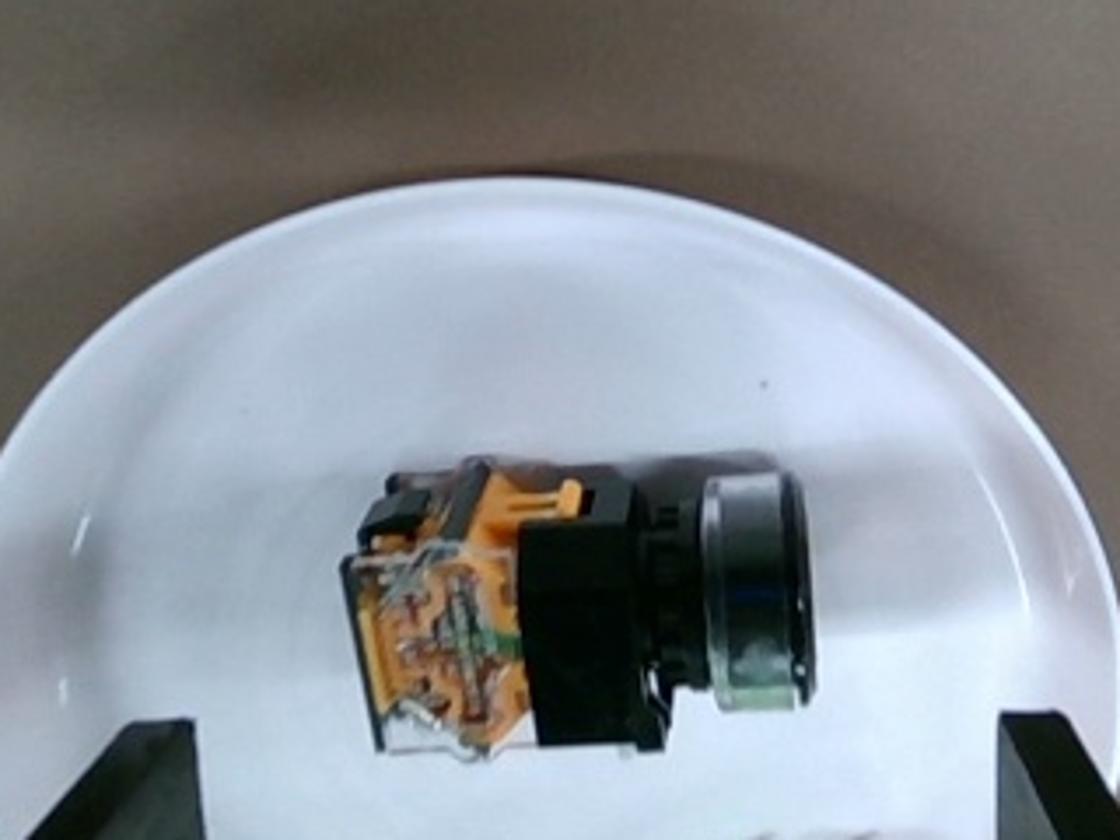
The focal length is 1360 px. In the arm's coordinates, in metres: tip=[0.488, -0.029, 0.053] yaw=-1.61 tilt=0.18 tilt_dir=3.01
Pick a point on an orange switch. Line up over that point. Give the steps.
Orange switch: at (575, 607)
Where the gripper would land: (611, 605)
Error right in the picture ≈ -0.005 m
Error up in the picture ≈ 0.000 m
Picture right, in the arm's axes = (cos(yaw), sin(yaw)) = (cos(-1.61), sin(-1.61)) = (-0.039, -0.999)
Picture up, in the arm's axes = (-sin(yaw), cos(yaw)) = (0.999, -0.039)
Move = error right · picture right + error up · picture up = -0.005 · (-0.039, -0.999) + 0.000 · (0.999, -0.039) = (0.000, 0.005) m
New position = tip + move = (0.488, -0.029) + (0.000, 0.005) = (0.488, -0.024) m
Length of the move = √(0.000² + 0.005²) = 0.005 m
Lined up before the move (within 0.02 m)? 0.005 < 0.02, so yes
